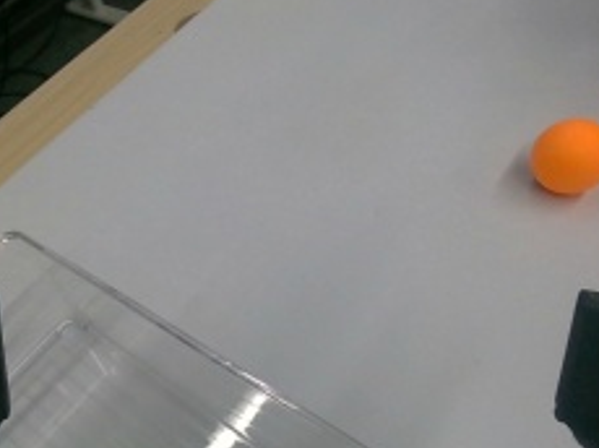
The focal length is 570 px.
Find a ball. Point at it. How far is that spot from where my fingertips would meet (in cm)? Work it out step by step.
Where the fingertips would meet: pixel (279, 308), depth ≈ 11.4 cm
Ball: pixel (574, 157), depth ≈ 29.3 cm
Ahead = object depth - fingertip depth = 29.3 - 11.4 = 17.9 cm
Right of the fingertips ≈ 16.9 cm
Down from the fingertips ≈ -6.7 cm
Straight-line distance = √(ahead² + right² + down²) = √(17.9² + 16.9² + (-6.7)²) = 25.5 cm
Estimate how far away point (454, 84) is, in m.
0.389
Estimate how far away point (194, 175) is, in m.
0.383
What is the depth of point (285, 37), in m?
0.455
